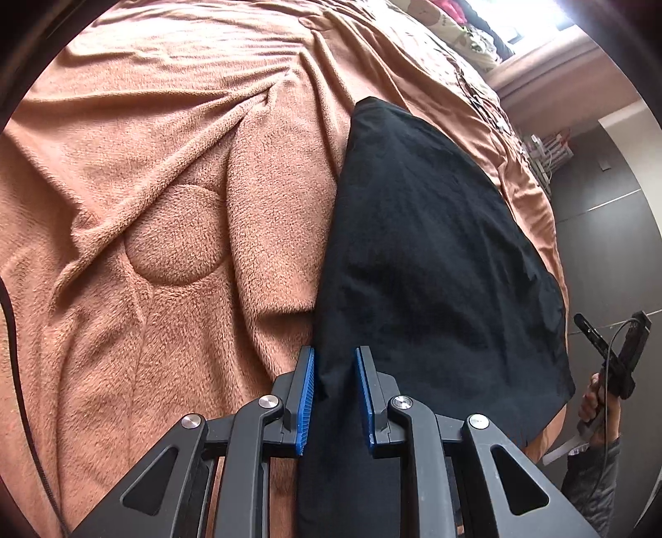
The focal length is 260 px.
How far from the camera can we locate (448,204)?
16.0 centimetres

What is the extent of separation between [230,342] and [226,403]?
0.088 feet

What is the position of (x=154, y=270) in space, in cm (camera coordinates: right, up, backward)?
(-7.7, 0.7, -9.1)

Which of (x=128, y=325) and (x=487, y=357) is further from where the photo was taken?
(x=487, y=357)

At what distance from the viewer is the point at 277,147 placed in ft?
0.452

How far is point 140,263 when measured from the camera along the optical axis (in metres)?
0.088

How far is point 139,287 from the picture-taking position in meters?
0.087

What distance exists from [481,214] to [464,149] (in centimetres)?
18.8

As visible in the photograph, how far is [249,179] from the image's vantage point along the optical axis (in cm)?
12.0

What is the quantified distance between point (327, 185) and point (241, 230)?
0.220 feet

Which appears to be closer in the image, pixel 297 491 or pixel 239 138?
pixel 297 491

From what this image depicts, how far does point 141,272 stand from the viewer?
0.089m

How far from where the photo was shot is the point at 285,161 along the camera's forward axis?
0.138m

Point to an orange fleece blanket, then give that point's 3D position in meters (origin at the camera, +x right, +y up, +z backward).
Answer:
(166,166), at (-0.081, 0.059, -0.095)

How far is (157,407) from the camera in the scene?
0.080 metres

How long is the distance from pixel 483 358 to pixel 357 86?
0.939 feet

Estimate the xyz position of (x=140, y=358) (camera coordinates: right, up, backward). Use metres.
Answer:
(-0.081, -0.030, -0.082)

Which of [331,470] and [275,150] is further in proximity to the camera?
[275,150]
